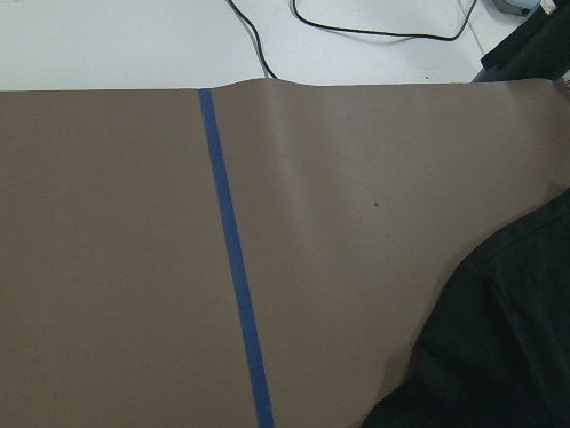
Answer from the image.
Which is more close to camera, the spot at pixel 539,70 or the spot at pixel 229,296?
The spot at pixel 229,296.

depth from camera for the spot at pixel 295,359
No need to be exact.
35 centimetres.

What's the camera depth reading for the spot at pixel 116,385? No need to be exact.
31 centimetres.

Is the spot at pixel 48,17 or the spot at pixel 53,107 the nearer one?
The spot at pixel 53,107.

how far is the spot at pixel 53,107 from the spot at pixel 166,245 in real life
No need to be exact.
13 centimetres.

The spot at pixel 166,245 — depth? No need to be exact.
36 centimetres.

